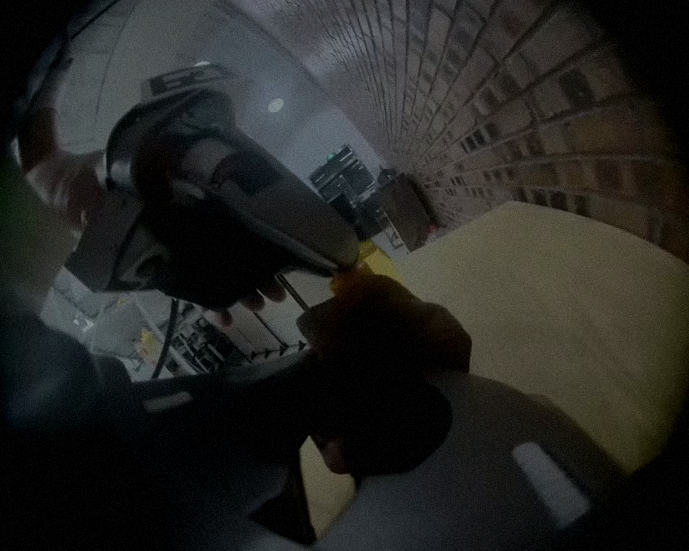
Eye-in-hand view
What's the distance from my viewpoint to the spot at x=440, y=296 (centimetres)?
24.2 cm
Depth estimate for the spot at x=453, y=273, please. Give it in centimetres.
26.6 cm
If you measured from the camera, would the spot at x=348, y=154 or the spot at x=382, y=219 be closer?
The spot at x=382, y=219
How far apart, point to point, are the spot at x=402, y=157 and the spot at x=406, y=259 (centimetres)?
161.7 cm
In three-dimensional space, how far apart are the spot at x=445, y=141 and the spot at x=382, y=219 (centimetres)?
256.7 cm
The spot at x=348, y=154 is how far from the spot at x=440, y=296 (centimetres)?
550.8 cm
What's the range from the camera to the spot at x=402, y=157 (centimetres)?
148.5 cm
